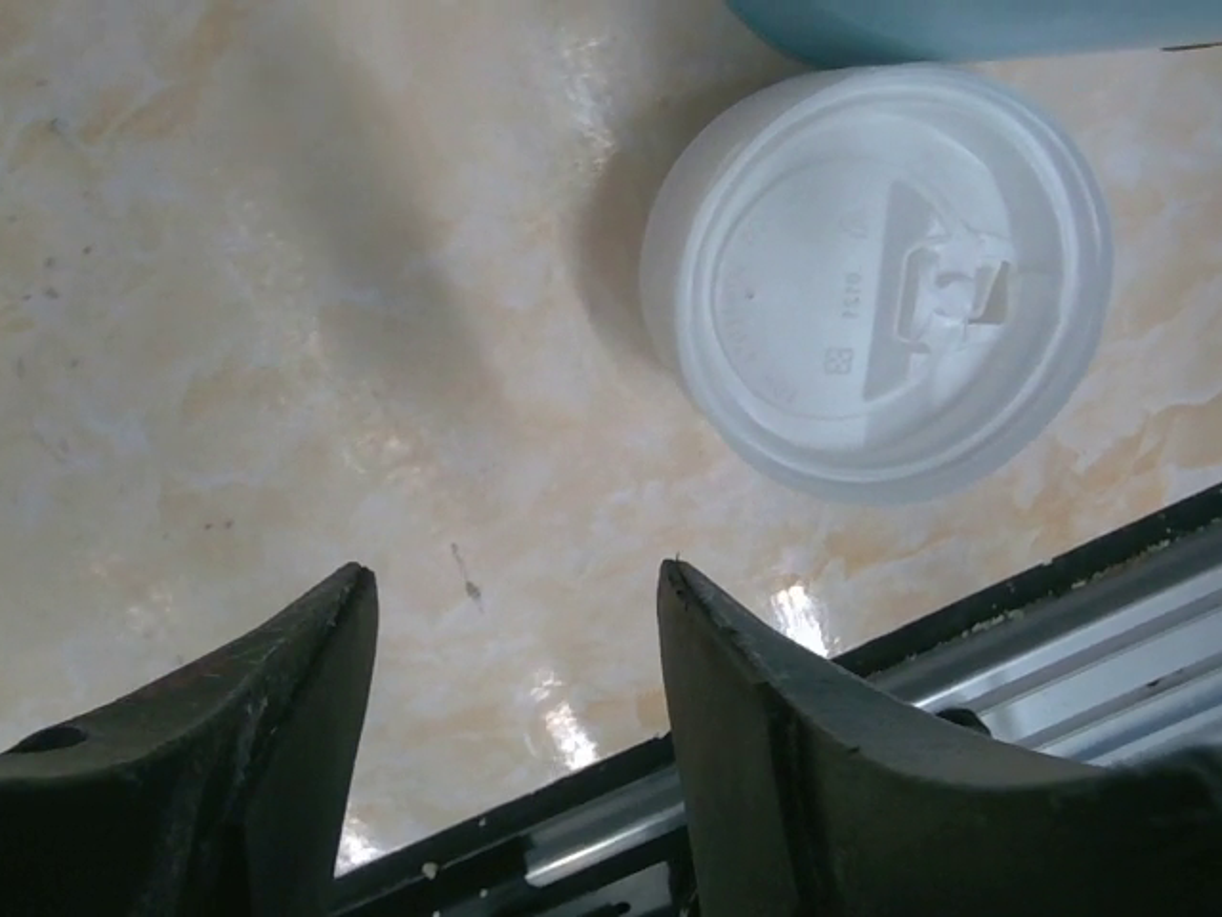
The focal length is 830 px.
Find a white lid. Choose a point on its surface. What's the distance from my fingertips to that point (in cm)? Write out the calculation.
Where the fingertips would meet: pixel (517, 578), depth: about 14.9 cm
White lid: pixel (894, 285), depth: about 18.8 cm
Ahead = object depth - fingertip depth = 18.8 - 14.9 = 3.9 cm
Right of the fingertips: about 8.5 cm
Down from the fingertips: about -6.1 cm
Total distance = sqrt(ahead^2 + right^2 + down^2) = sqrt(3.9^2 + 8.5^2 + (-6.1)^2) = 11.2 cm
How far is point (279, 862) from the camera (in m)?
0.090
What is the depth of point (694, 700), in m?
0.118
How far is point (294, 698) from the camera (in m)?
0.095
